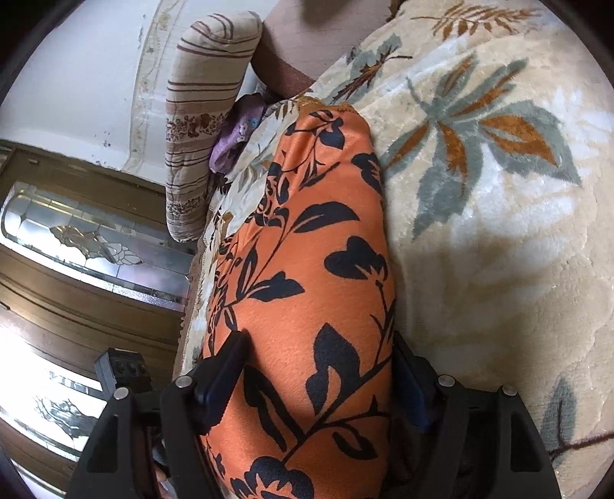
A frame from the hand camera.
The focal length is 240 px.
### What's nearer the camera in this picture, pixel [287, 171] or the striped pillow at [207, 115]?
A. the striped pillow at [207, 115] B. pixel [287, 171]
B.

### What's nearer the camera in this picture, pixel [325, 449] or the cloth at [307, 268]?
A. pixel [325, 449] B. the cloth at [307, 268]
A.

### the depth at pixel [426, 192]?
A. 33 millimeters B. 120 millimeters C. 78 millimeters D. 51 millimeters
B.

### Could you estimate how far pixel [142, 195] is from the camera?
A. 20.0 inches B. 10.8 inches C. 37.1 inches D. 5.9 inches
C.

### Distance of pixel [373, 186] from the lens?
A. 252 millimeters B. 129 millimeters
B.

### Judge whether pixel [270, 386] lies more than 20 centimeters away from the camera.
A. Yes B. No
B.

